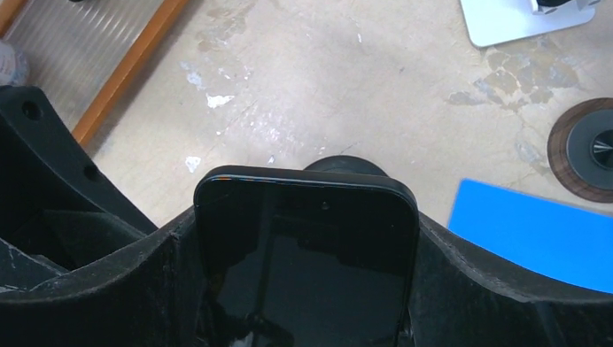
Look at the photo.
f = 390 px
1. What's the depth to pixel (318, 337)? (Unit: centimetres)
13.8cm.
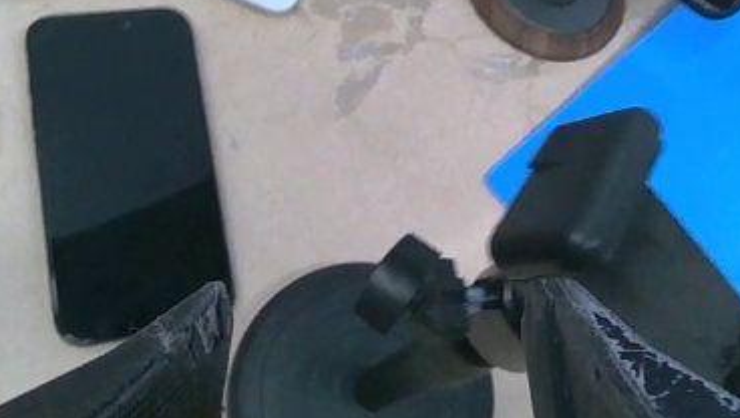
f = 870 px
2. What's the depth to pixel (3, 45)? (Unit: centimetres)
38.8cm.
